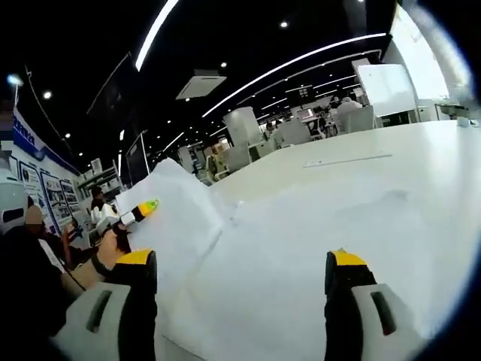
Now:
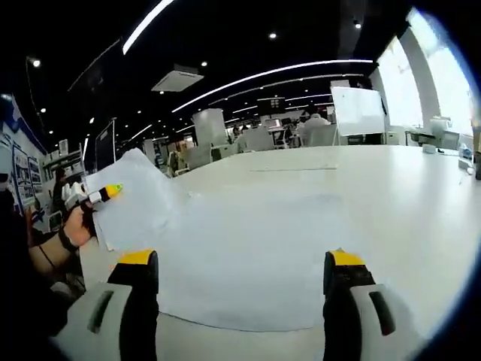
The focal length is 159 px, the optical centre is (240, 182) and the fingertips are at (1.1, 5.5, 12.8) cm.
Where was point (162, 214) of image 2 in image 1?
[205, 230]
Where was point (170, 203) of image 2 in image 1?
[213, 216]
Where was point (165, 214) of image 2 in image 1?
[209, 230]
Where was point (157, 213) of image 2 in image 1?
[199, 230]
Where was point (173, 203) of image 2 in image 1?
[217, 216]
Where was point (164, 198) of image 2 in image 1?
[205, 212]
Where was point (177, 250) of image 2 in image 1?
[224, 270]
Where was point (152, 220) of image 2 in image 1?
[194, 238]
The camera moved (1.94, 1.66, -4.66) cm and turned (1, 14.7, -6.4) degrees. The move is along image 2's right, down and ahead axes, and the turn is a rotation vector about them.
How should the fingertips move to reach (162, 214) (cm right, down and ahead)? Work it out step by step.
In image 1: (205, 230)
Lens distortion: too large to triangulate
Depth by eye ≈ 30.2 cm
Right of the camera ≈ -16.5 cm
Down from the camera ≈ 6.7 cm
From the fingertips = (right, down, depth) − fingertips = (-16.5, 6.7, 30.2) − (1.1, 5.5, 12.8) = (-17.6, 1.2, 17.4) cm
Between the fingers? no
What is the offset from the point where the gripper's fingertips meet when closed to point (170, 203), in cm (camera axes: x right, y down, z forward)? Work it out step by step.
In image 1: (213, 216)
Lens distortion: small
Corrected for the turn = (213, 216) rotated by (-1, -14.7, 6.4) degrees = (164, 216)
Disparity in y = 216 − 203 = 13 px
Pixels from centre = 216 − 182 = 34 px
Depth = (focal length × move down − pixels from centre × move ahead) ÷ disparity = (159 × 1.66 − 34 × (-4.66)) ÷ 13 = (263.94 − (-158.44)) ÷ 13 = 422.38 ÷ 13 = 32.5 cm
Right of the camera ≈ -15.6 cm
Down from the camera ≈ 4.6 cm
From the fingertips = (right, down, depth) − fingertips = (-15.6, 4.6, 32.5) − (1.1, 5.5, 12.8) = (-16.7, -0.9, 19.7) cm
Between the fingers? no
